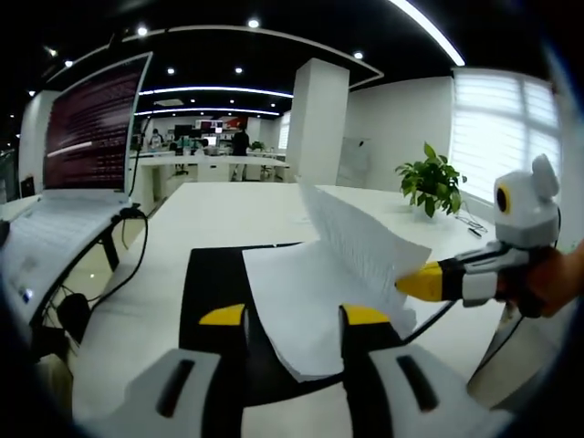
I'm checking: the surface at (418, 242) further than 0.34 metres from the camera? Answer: yep
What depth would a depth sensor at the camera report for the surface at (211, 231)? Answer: 0.45 metres
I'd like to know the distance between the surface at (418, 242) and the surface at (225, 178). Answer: 2.16 metres
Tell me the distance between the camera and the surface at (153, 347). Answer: 0.14 metres
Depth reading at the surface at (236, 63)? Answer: 2.96 metres
